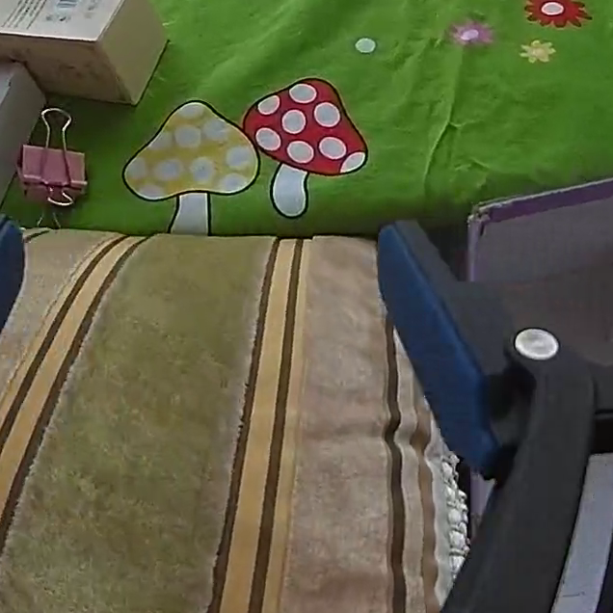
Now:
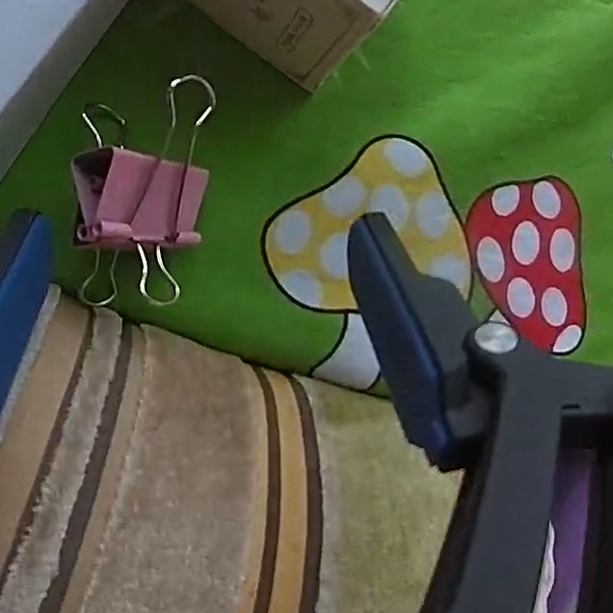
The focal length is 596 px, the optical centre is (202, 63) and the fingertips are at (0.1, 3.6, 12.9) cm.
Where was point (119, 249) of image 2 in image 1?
[42, 192]
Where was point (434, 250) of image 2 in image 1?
[224, 147]
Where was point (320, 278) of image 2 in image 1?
[158, 184]
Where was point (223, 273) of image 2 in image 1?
[105, 197]
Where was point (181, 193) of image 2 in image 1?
[67, 162]
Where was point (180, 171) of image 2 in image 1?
[62, 153]
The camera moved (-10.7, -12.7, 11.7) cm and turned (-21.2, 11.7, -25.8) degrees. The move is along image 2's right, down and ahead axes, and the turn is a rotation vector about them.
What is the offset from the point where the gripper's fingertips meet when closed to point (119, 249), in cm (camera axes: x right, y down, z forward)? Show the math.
In image 1: (42, 192)
Lens distortion: small
Without the rotation = (42, 192) rotated by (21.2, -11.7, 25.8) degrees = (-92, -144)
Shift in y = -144 - 249 = -393 px
Pixels from centre = -144 - 63 = -207 px
Depth = (focal length · move down - pixels from centre · move ahead) / shift = (596 · (-12.7) - (-207) · 11.7) / (-393) = (-7569.2 - (-2421.9)) / (-393) = -5147.3 / (-393) = 13.1 cm
Right of the camera ≈ -1.9 cm
Down from the camera ≈ 4.3 cm
Offset = (right, down, depth) - fingertips = (-1.9, 4.3, 13.1) - (0.1, 3.6, 12.9) = (-2.0, 0.7, 0.2) cm
Between the fingers? maybe
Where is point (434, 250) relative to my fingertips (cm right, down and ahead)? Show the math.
In image 1: (224, 147)
Lens distortion: large, but it has little effect on this depth
Without the rotation = (224, 147) rotated by (21.2, -11.7, 25.8) degrees = (114, -97)
Shift in y = -97 - 250 = -347 px
Pixels from centre = -97 - 63 = -160 px
Depth = (focal length · move down - pixels from centre · move ahead) / shift = (596 · (-12.7) - (-160) · 11.7) / (-347) = (-7569.2 - (-1872)) / (-347) = -5697.2 / (-347) = 16.4 cm
Right of the camera ≈ 7.0 cm
Down from the camera ≈ 5.7 cm
Offset = (right, down, depth) - fingertips = (7.0, 5.7, 16.4) - (0.1, 3.6, 12.9) = (6.9, 2.1, 3.5) cm
Between the fingers? no
